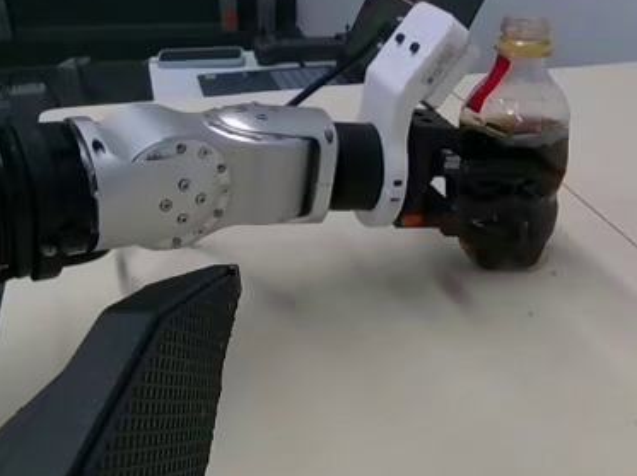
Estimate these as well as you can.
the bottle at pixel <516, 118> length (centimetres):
14.7
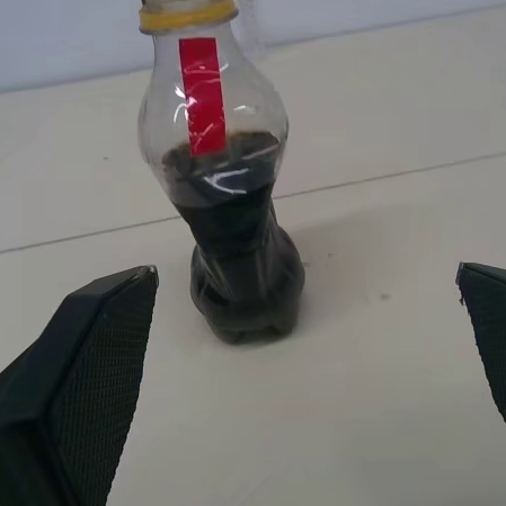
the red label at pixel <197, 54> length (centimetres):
3.7
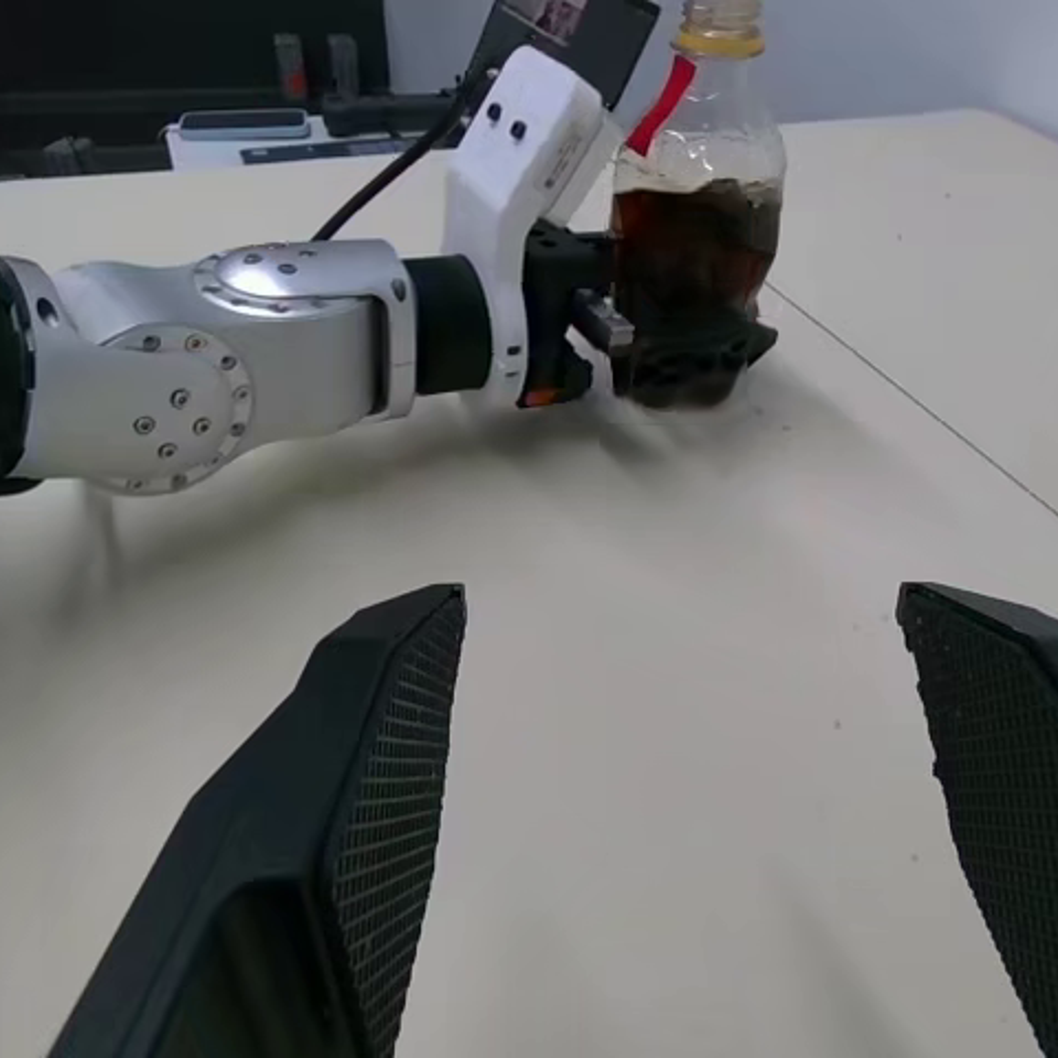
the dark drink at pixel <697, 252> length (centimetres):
8.8
